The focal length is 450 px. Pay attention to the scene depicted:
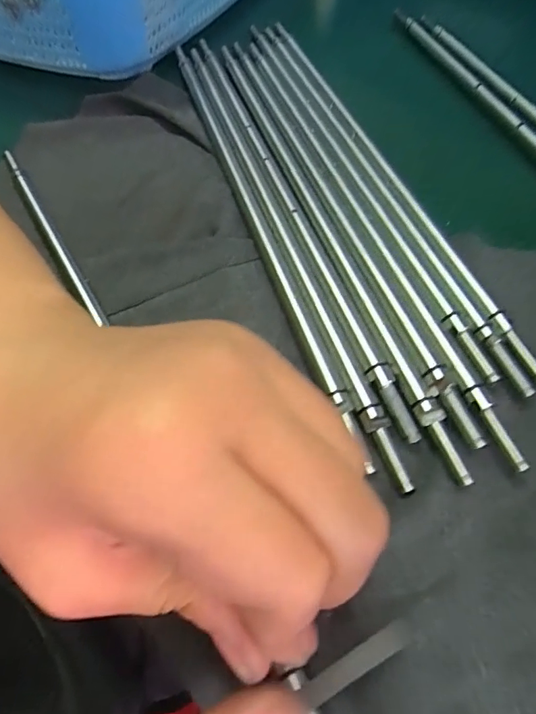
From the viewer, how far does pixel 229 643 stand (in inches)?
4.04

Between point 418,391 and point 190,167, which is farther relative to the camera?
point 190,167

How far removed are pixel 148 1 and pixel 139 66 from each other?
0.113 feet

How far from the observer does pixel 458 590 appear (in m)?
0.12

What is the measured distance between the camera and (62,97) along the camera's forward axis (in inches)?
11.93

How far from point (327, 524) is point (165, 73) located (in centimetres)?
28.2

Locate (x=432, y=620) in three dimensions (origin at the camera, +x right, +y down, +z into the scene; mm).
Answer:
(41, 66, 112)

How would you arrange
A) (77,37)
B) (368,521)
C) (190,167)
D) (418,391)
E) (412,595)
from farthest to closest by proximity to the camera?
(77,37) > (190,167) > (418,391) > (412,595) > (368,521)

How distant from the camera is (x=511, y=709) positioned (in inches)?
4.02

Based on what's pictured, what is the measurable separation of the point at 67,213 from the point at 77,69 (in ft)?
0.41

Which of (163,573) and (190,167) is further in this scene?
(190,167)

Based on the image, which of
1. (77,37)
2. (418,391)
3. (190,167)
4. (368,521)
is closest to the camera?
(368,521)

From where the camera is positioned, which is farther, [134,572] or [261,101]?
[261,101]

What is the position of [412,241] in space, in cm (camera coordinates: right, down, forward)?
(5.6, -4.5, 17.5)

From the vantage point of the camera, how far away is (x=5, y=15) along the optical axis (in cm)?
25.1

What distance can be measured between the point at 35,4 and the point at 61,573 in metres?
0.28

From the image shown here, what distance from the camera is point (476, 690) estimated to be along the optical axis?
0.340 ft

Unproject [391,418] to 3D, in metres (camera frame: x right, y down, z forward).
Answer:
(0.039, 0.019, 0.141)

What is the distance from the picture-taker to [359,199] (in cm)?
19.0

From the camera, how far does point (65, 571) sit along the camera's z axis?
0.10 meters

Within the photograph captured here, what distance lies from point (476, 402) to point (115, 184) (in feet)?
0.63

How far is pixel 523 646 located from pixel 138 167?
9.57 inches

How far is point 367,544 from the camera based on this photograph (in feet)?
0.29
